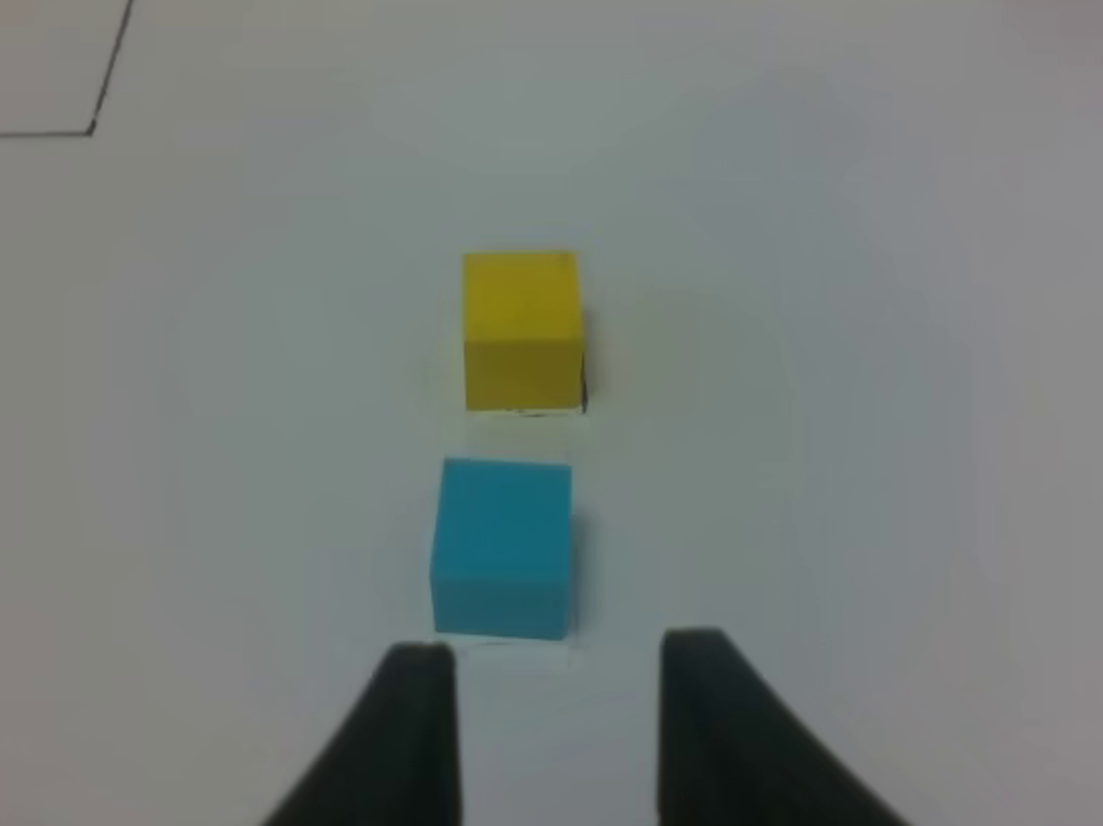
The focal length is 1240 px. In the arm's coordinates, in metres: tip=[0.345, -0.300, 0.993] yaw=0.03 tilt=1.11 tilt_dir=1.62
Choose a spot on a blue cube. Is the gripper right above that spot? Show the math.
Blue cube: pixel (503, 546)
Going straight down, the gripper lands: below the picture
Offset right in the picture ~ -0.004 m
Offset up in the picture ~ 0.149 m
Picture right, in the arm's axes = (cos(yaw), sin(yaw)) = (cos(0.03), sin(0.03)) = (1.000, 0.030)
Picture up, in the arm's axes = (-sin(yaw), cos(yaw)) = (-0.030, 1.000)
Move = offset right * picture right + offset up * picture up = -0.004 * (1.000, 0.030) + 0.149 * (-0.030, 1.000) = (-0.008, 0.149) m
Goal = tip + move = (0.345, -0.300) + (-0.008, 0.149) = (0.337, -0.151) m
Length of the move = sqrt((-0.008)**2 + 0.149**2) = 0.149 m
Lined up (within 0.02 m)? 0.149 >= 0.02, so no
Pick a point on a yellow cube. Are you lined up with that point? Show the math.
Yellow cube: pixel (524, 328)
Going straight down, the gripper lands: below the picture
Offset right in the picture ~ 0.005 m
Offset up in the picture ~ 0.233 m
Picture right, in the arm's axes = (cos(yaw), sin(yaw)) = (cos(0.03), sin(0.03)) = (1.000, 0.030)
Picture up, in the arm's axes = (-sin(yaw), cos(yaw)) = (-0.030, 1.000)
Move = offset right * picture right + offset up * picture up = 0.005 * (1.000, 0.030) + 0.233 * (-0.030, 1.000) = (-0.002, 0.233) m
Goal = tip + move = (0.345, -0.300) + (-0.002, 0.233) = (0.343, -0.067) m
Length of the move = sqrt((-0.002)**2 + 0.233**2) = 0.233 m
Lined up (within 0.02 m)? 0.233 >= 0.02, so no
